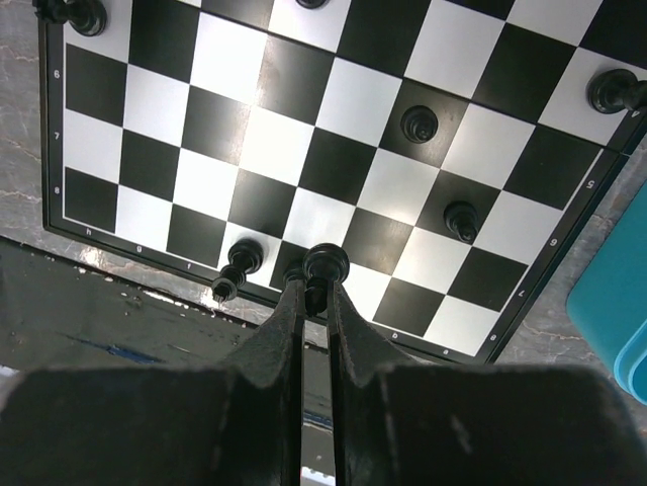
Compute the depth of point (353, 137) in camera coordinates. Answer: approximately 187 mm
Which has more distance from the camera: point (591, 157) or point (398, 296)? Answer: point (398, 296)
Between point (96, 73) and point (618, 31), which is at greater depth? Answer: point (96, 73)
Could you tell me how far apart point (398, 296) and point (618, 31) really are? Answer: approximately 151 mm
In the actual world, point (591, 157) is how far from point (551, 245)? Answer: approximately 45 mm
